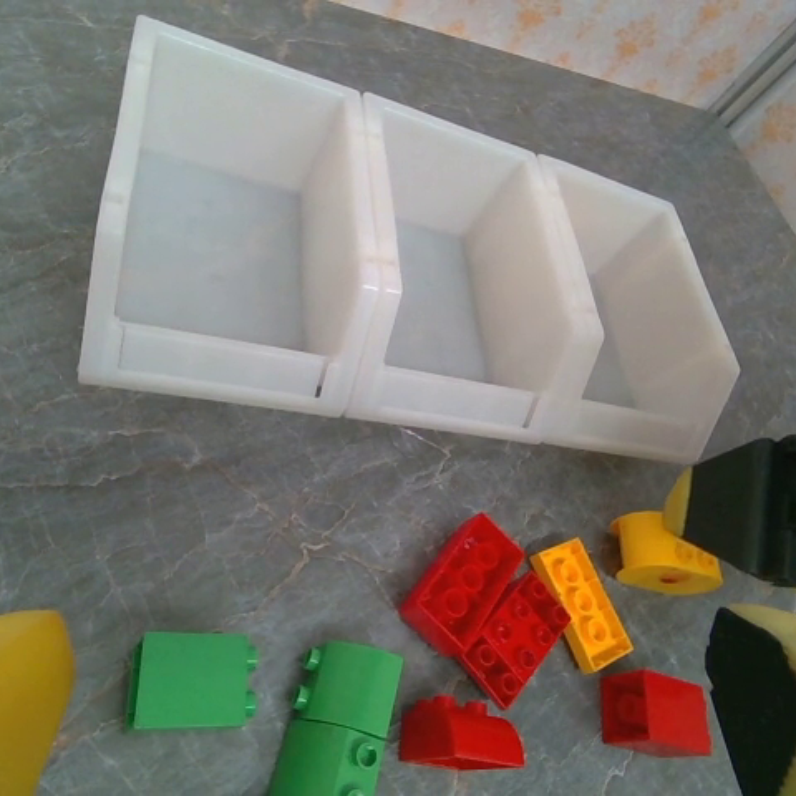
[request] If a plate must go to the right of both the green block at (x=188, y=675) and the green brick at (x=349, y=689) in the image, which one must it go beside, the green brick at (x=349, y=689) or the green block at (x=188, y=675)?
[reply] the green brick
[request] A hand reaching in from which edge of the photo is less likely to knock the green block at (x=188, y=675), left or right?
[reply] right
